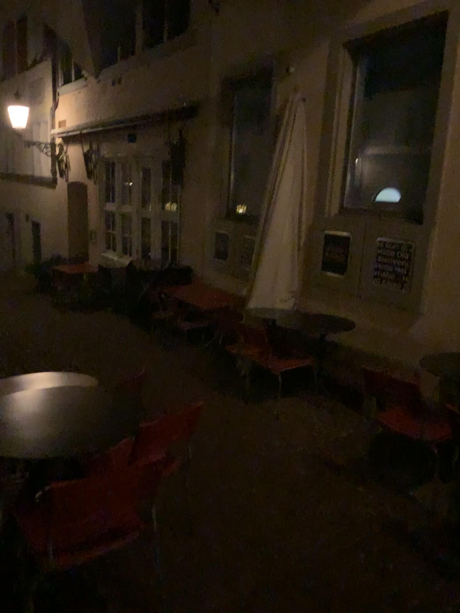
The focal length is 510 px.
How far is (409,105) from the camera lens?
4.36 m

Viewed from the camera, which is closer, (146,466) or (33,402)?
(146,466)

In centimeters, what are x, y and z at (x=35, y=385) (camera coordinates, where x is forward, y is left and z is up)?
(274, 104, -46)

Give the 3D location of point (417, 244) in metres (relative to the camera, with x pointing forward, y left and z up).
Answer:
(4.14, -1.53, 0.45)

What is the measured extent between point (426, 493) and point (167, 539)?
1516 millimetres

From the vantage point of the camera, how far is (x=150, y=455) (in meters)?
1.93

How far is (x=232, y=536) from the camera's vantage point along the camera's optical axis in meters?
2.66

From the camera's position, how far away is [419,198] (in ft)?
13.9

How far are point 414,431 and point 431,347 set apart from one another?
1.47 m

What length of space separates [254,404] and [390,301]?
149 cm

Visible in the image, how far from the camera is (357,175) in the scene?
493 centimetres

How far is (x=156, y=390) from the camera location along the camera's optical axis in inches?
185

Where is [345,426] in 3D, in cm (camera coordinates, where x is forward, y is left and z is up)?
(402, -91, -100)

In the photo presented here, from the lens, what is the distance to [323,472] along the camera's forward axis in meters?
3.33

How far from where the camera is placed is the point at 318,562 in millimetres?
2449

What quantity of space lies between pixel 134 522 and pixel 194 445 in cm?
176

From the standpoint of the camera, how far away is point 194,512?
114 inches

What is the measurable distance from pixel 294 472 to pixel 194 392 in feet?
5.15

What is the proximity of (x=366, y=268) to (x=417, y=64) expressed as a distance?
174cm
